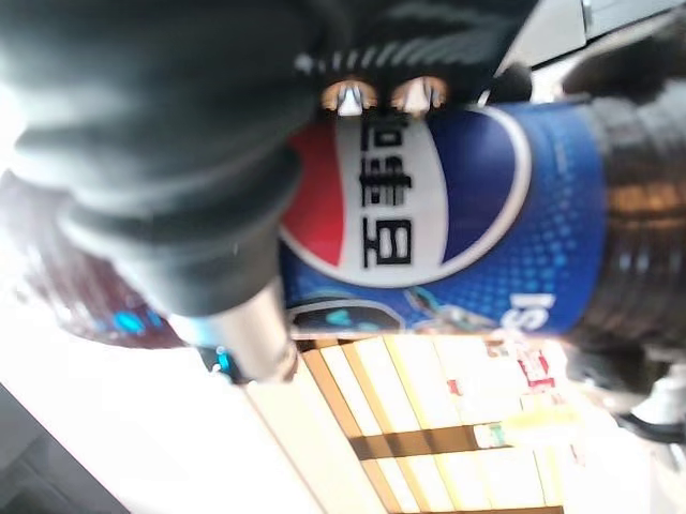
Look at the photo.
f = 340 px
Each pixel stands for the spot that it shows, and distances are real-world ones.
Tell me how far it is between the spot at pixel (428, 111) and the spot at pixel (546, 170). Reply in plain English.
I'd say 0.027 metres.
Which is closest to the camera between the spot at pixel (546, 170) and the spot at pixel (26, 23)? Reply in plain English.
Closer: the spot at pixel (26, 23)
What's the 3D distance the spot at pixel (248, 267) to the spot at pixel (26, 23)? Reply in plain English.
Close to 0.042 metres.
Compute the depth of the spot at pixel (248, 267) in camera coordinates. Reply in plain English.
Somewhere near 0.062 metres.
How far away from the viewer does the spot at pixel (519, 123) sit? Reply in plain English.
The spot at pixel (519, 123) sits about 0.068 metres away.
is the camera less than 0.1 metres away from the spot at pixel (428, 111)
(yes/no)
Yes
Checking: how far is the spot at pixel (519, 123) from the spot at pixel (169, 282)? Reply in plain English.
~0.075 metres
